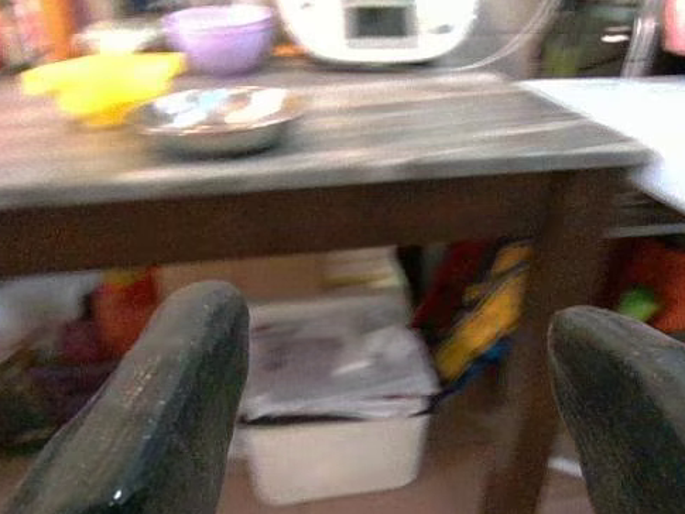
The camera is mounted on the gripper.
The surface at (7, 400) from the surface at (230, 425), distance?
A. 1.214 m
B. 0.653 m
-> A.
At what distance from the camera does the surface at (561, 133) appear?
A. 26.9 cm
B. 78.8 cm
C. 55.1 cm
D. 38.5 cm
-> C.
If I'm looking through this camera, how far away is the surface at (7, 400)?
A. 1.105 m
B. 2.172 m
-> A.
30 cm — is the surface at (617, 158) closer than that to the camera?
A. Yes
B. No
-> B.
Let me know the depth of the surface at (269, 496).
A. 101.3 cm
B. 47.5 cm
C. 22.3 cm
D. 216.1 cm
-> A.
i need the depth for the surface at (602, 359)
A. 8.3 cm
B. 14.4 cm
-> A.
